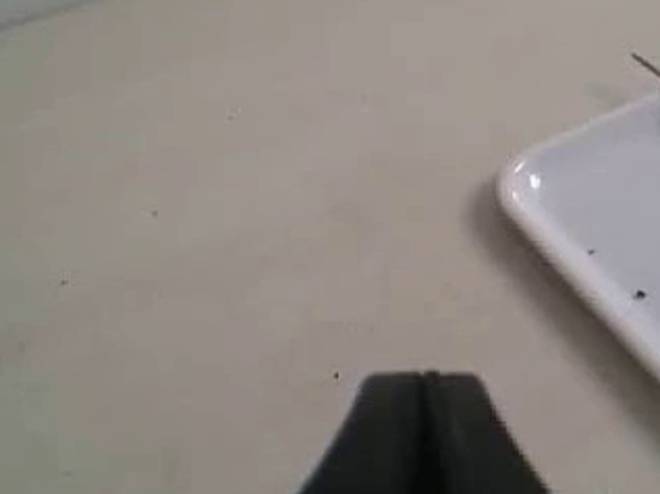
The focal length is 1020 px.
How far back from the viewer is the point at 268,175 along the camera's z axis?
500mm

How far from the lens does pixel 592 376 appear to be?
373mm

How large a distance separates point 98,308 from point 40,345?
27mm

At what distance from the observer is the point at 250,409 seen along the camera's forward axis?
1.300 feet

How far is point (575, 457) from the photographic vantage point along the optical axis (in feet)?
1.150

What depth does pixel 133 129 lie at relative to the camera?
55.3 centimetres

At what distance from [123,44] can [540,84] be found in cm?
26.1

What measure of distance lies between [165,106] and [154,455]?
0.232 metres

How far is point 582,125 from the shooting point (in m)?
0.460

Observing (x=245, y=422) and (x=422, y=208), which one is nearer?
(x=245, y=422)

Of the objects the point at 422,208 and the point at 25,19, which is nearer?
the point at 422,208

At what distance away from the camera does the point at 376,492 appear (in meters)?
0.090

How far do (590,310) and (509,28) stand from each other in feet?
0.712

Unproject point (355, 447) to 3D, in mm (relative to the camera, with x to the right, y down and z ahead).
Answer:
(3, 19, 98)

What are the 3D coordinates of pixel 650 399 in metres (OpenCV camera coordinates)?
(0.114, 0.054, 0.360)

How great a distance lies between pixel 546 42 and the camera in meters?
0.538

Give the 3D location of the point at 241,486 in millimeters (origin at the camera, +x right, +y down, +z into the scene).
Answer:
(-30, 84, 372)

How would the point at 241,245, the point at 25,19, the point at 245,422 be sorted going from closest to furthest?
the point at 245,422 → the point at 241,245 → the point at 25,19

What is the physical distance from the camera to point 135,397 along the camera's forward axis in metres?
0.413

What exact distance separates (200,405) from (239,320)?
4.4 cm

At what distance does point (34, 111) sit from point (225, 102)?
11.2 centimetres

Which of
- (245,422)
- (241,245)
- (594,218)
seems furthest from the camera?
(241,245)
